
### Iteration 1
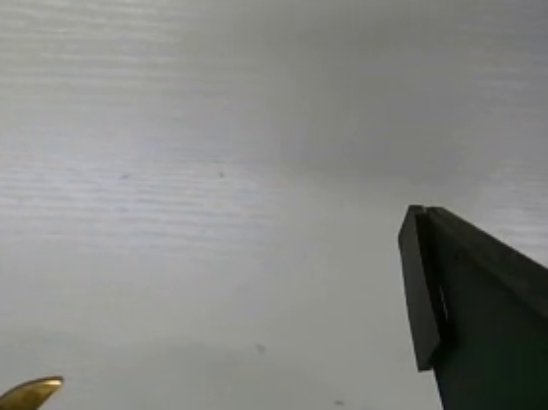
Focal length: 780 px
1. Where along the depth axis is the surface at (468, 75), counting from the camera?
Looks like 9.9 inches.
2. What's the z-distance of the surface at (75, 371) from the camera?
The depth is 12.5 inches.

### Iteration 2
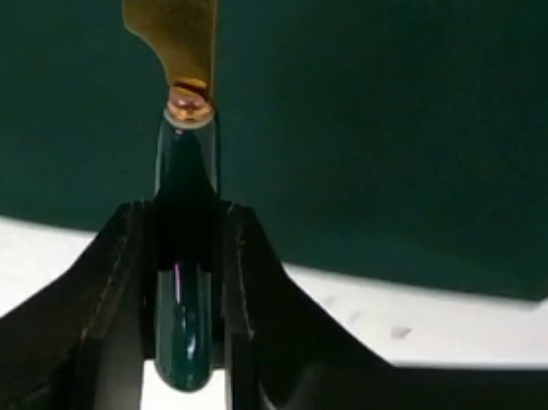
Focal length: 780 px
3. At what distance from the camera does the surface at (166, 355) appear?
Its depth is about 5.9 inches.
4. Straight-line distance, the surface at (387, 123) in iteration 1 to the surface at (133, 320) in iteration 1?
4.9 inches
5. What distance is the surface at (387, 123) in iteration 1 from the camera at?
About 10.2 inches.
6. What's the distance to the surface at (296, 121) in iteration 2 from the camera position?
Roughly 8.5 inches.
